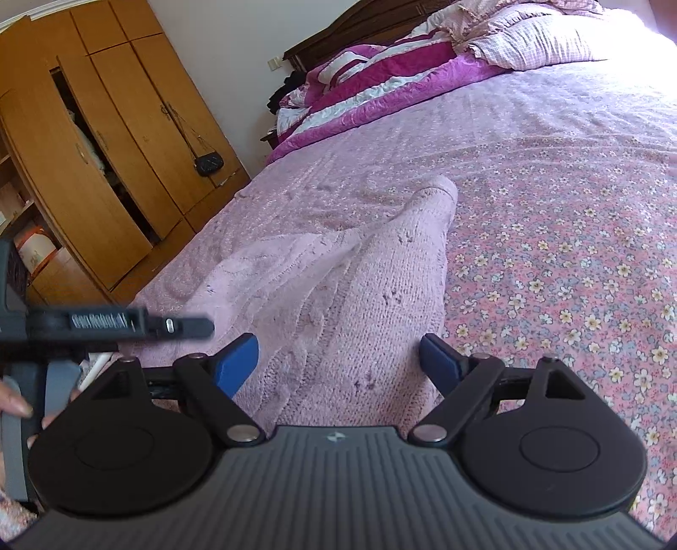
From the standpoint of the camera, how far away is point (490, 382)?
0.242ft

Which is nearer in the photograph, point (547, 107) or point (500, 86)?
point (547, 107)

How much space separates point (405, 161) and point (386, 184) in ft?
0.256

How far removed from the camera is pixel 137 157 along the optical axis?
1.712m

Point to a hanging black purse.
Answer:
(207, 162)

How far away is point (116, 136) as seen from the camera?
1572mm

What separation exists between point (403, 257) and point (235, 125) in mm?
2585

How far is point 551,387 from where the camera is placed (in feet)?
0.233

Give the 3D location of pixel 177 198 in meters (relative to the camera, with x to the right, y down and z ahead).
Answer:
(-1.134, -0.462, 2.009)

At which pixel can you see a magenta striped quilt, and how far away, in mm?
(380, 83), 1307 mm

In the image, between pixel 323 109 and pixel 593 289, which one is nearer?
pixel 593 289

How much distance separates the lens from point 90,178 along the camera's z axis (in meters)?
1.359

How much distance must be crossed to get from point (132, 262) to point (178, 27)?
6.406ft

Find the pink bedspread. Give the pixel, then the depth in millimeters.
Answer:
(549, 237), 205 millimeters

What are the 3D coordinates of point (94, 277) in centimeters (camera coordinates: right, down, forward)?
(-144.8, 8.1, 147.3)

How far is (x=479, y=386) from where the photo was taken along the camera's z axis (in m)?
0.073

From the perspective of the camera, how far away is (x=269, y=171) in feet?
3.743

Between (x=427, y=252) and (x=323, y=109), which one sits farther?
(x=323, y=109)

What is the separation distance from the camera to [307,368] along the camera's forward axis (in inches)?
5.81

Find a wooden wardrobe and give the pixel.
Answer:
[97, 169]

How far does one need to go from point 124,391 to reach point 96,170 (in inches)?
77.02
